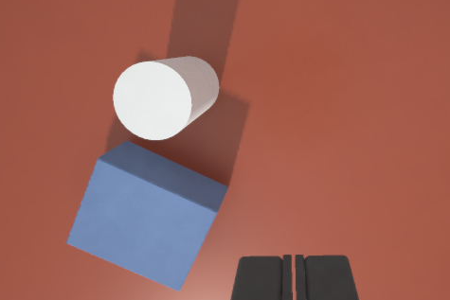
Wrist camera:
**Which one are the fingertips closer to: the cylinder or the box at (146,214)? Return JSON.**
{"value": "cylinder"}

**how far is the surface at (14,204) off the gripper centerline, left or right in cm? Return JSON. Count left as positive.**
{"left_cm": 21.1}

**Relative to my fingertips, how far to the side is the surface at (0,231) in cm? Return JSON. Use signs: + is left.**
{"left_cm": 22.7}

